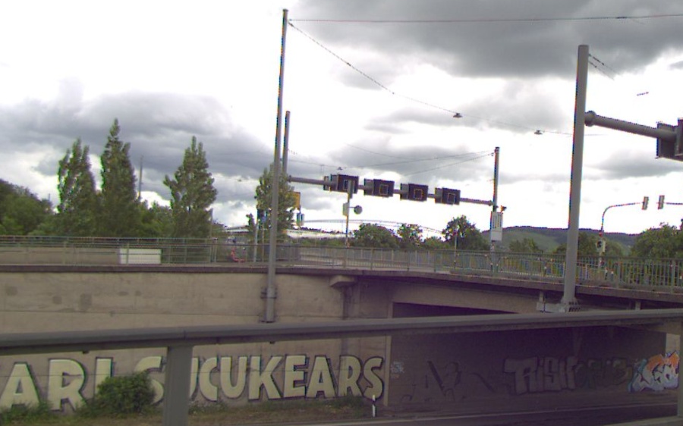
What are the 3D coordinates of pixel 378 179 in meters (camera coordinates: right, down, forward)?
(2.94, -2.50, 57.91)

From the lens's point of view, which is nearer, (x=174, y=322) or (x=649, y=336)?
(x=174, y=322)

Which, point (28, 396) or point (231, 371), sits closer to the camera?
point (28, 396)

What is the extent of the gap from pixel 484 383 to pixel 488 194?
25.1m

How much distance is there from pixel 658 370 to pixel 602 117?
28.7 meters

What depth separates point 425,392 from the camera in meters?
38.9

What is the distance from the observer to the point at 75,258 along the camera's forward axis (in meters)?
37.8

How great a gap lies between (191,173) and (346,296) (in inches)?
537

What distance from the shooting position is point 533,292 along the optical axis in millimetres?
28578

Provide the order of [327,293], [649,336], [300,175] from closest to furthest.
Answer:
1. [327,293]
2. [649,336]
3. [300,175]

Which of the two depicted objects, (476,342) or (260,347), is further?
(476,342)

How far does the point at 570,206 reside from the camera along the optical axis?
80.6 feet

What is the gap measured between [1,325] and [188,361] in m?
7.68

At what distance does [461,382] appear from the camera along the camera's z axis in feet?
132

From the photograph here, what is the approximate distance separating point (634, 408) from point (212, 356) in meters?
21.9

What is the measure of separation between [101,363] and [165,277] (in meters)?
4.35

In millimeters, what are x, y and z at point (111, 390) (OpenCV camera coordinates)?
(-9572, 7160, 31781)

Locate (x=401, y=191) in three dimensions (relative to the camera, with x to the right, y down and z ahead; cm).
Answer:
(487, -163, 5999)

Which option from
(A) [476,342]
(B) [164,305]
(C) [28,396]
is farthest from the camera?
(A) [476,342]

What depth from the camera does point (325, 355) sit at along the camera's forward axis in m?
36.9

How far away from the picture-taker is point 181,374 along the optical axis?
3377 centimetres

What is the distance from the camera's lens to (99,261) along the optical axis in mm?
32370

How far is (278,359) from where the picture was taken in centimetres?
3575
